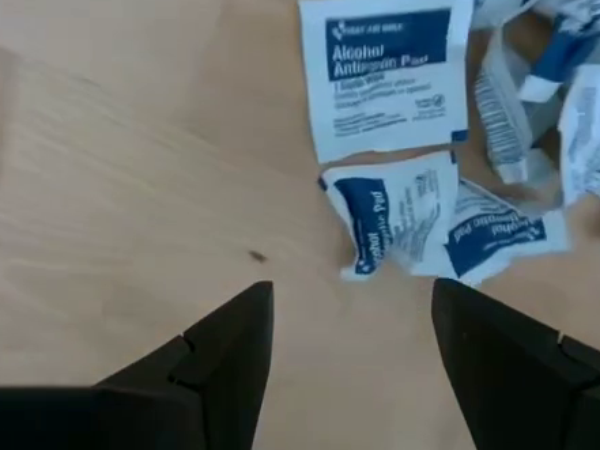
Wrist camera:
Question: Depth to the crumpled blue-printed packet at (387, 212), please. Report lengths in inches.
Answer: 5.6

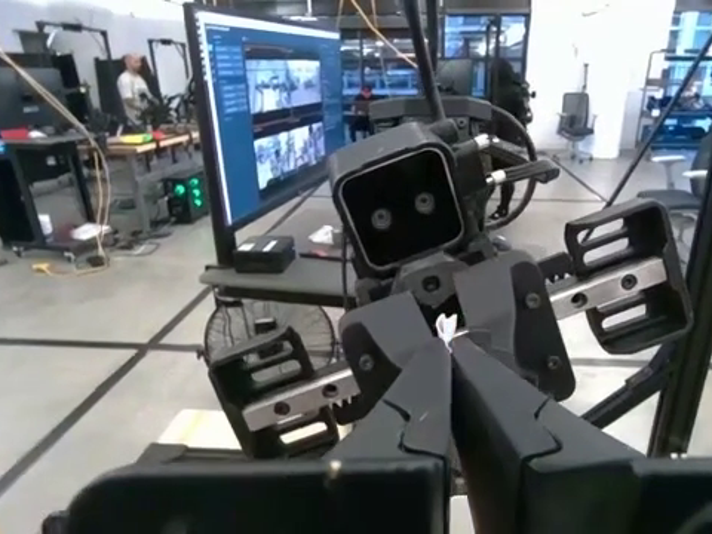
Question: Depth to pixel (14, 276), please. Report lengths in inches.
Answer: 155.7

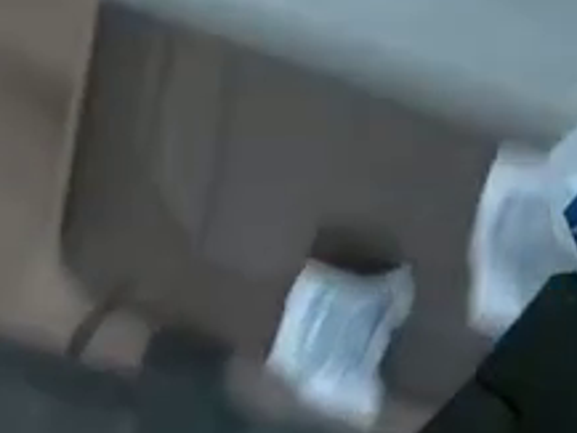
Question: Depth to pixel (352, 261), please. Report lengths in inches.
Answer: 10.0

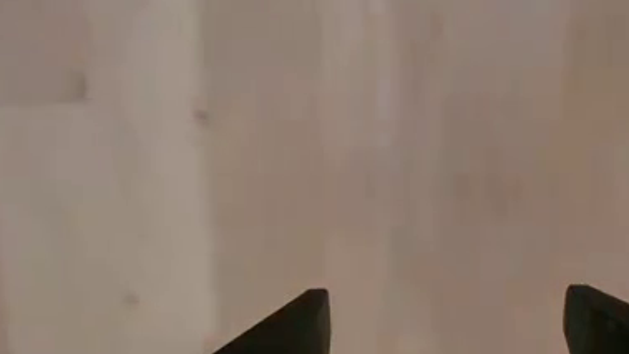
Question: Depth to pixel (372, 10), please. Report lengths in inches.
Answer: 7.9

